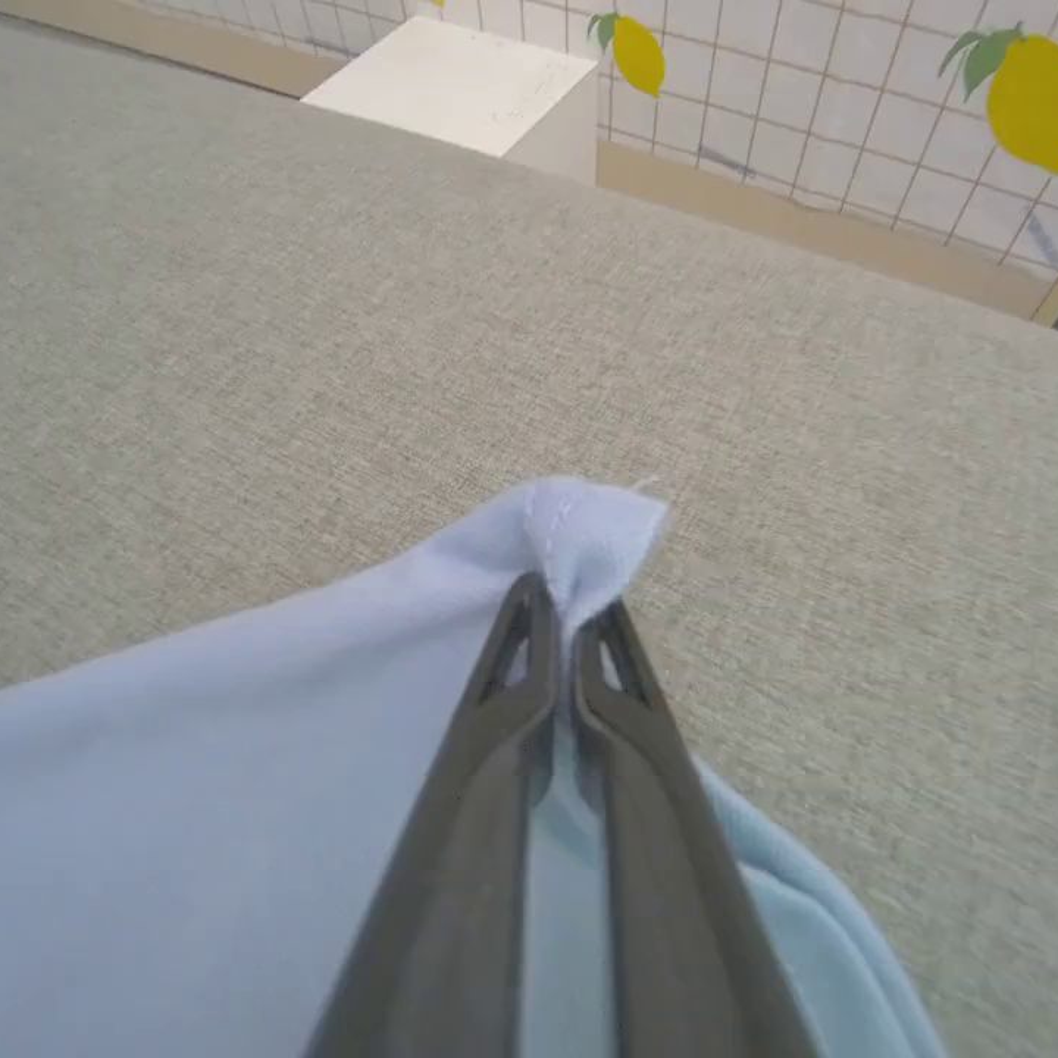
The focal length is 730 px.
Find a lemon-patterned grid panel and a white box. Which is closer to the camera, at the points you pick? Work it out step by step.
Lemon-patterned grid panel: pixel (916, 103), depth ≈ 58.4 cm
White box: pixel (460, 88), depth ≈ 68.4 cm
Depths: 58.4 < 68.4
Closer: lemon-patterned grid panel
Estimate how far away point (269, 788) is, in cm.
13.0
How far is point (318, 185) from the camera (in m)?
0.240
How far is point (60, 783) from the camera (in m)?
0.130
